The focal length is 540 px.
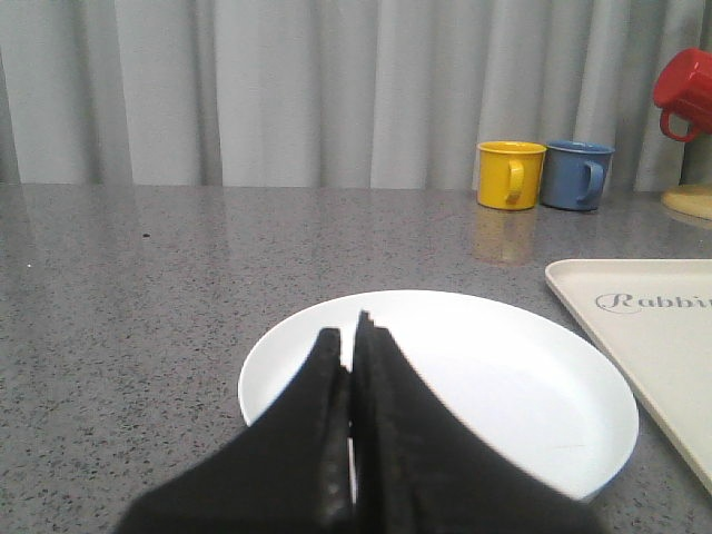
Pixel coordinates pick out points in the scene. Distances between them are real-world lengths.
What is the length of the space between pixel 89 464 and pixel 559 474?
198mm

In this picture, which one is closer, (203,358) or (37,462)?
(37,462)

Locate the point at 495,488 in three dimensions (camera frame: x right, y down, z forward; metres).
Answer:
(0.016, 0.028, 0.063)

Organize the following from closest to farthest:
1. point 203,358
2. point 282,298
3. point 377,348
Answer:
point 377,348, point 203,358, point 282,298

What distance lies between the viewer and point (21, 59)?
668 mm

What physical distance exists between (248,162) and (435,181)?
248 mm

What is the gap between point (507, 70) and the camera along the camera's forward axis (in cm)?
67.4

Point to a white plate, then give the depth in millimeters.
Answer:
[535, 391], 285 millimeters

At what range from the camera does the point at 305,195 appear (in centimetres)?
68.3

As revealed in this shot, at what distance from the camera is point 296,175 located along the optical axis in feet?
2.343

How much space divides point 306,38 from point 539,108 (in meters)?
0.305

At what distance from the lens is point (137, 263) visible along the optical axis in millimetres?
456

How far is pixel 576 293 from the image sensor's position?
398 mm

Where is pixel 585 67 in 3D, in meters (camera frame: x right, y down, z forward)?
(0.284, -0.217, 0.683)

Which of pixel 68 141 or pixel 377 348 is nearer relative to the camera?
pixel 377 348

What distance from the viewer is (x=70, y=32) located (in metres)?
0.671

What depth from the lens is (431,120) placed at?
27.57 inches

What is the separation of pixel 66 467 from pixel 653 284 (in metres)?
0.396
